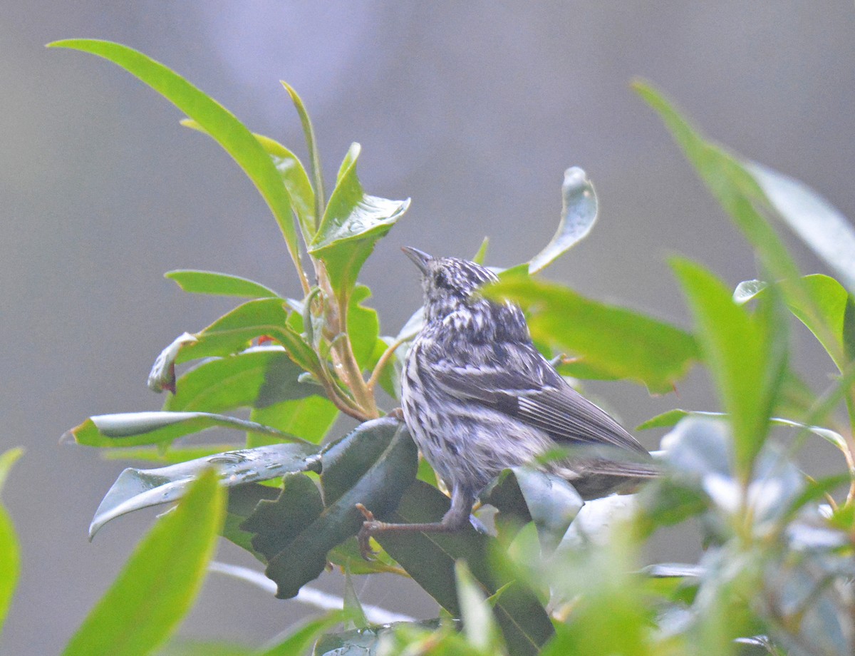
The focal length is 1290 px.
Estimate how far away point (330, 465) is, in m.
0.318
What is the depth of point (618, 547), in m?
0.200
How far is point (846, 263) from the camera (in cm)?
22.9
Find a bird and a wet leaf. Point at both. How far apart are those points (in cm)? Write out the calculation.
Bird: pixel (497, 400), depth: about 44.3 cm
Wet leaf: pixel (206, 120), depth: about 34.3 cm
Offset in the image plane: about 11.5 cm
Depth offset = 44.3 - 34.3 = 10.0 cm
Distance = sqrt(offset in the image plane^2 + depth offset^2) = sqrt(11.5^2 + 10.0^2) = 15.2 cm
